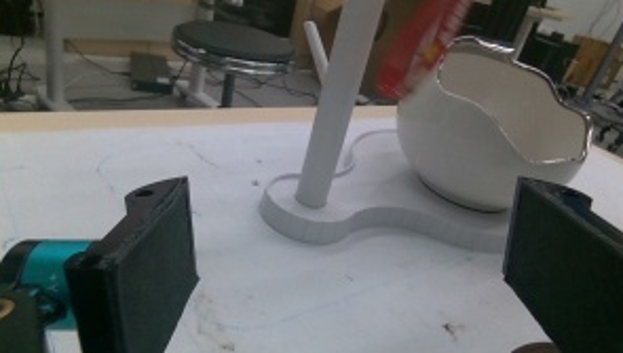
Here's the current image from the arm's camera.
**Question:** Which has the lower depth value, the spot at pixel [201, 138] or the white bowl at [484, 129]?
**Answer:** The white bowl at [484, 129]

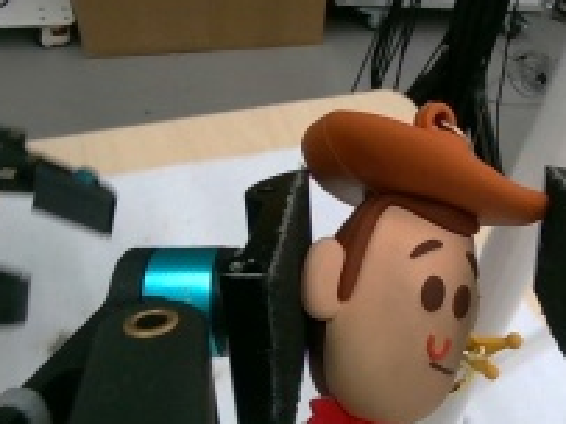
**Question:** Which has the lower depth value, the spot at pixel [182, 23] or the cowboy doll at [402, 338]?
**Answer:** The cowboy doll at [402, 338]

